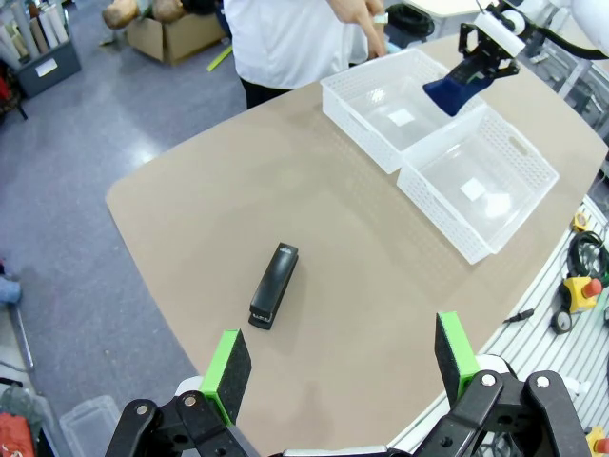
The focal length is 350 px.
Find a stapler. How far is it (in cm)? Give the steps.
Location: (273, 286)
Edge pixels: (256, 325), (288, 245)
Size in the image = √((288 − 256)² + (325 − 245)²) = 86 px
Real size ≈ 11.9 cm
Depth = focal length × real size / size in the image = 350 × 11.9 / 86 = 48.4 cm
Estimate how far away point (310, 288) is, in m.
0.50
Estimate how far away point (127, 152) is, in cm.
172.6
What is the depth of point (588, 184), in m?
0.66
